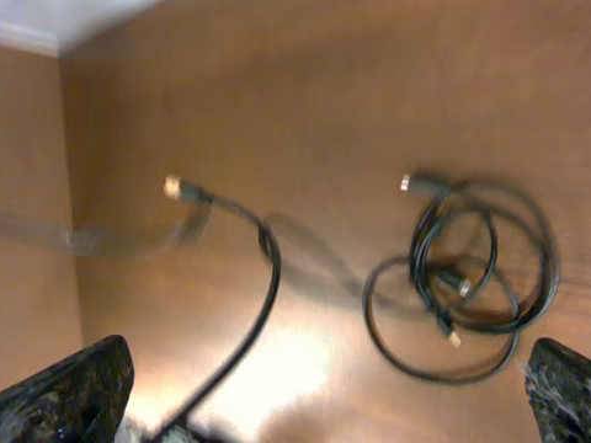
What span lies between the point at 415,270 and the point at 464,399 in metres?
0.141

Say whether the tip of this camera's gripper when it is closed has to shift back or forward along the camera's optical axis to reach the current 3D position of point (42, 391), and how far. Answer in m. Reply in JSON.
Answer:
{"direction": "back", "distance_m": 0.023}

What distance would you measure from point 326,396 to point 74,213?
2.473ft

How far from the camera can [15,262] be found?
2.958 feet

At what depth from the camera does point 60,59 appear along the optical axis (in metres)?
0.945

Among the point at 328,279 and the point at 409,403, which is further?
the point at 328,279

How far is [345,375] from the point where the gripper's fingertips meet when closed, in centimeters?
43.1

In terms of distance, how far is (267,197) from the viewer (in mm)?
552

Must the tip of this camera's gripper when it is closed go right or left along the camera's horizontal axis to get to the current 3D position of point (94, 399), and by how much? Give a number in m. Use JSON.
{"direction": "left", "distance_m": 0.048}

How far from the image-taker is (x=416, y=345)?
1.393 feet

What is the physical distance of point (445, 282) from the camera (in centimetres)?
39.6

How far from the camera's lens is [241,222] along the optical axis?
0.590 m

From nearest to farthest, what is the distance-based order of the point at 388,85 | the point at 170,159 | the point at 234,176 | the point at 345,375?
the point at 388,85 → the point at 345,375 → the point at 234,176 → the point at 170,159

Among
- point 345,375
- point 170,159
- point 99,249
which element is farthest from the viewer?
point 99,249

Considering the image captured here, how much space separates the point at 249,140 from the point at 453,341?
36.8cm

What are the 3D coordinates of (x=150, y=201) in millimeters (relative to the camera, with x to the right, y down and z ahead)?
(-259, -37, 745)

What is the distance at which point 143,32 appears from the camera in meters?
0.718

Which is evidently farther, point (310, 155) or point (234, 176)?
point (234, 176)

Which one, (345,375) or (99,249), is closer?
(345,375)

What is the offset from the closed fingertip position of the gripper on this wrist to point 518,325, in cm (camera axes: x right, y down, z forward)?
(19.7, 6.1, 25.5)

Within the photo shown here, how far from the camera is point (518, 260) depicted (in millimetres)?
349

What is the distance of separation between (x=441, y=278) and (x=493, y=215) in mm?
83

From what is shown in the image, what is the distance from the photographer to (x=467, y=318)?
0.386 m

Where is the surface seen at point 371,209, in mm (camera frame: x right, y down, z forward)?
(86, -13, 448)

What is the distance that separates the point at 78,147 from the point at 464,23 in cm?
85.1

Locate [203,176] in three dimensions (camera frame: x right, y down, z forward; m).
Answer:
(-0.142, -0.070, 0.640)

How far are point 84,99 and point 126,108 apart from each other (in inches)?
7.04
